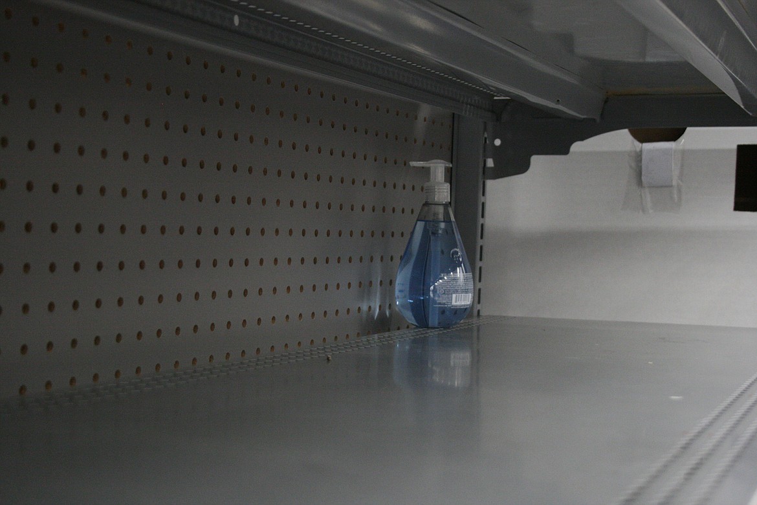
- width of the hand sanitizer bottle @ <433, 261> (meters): 0.07
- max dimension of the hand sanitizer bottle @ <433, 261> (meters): 0.18
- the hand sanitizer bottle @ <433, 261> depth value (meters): 1.53
